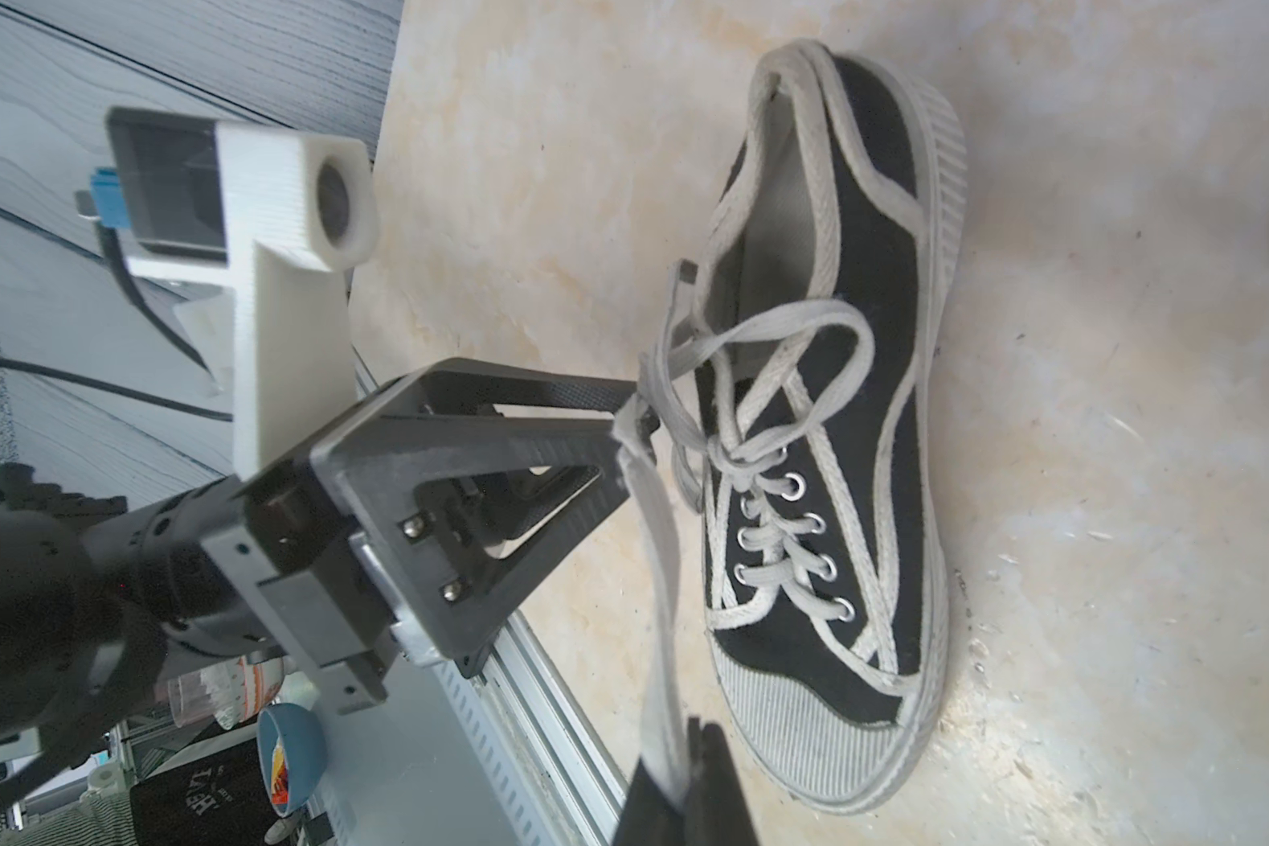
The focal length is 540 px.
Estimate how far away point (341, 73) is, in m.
0.465
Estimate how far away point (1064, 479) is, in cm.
17.4
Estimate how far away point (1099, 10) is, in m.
0.161
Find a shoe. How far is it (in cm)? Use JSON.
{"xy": [804, 342], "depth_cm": 14.7}
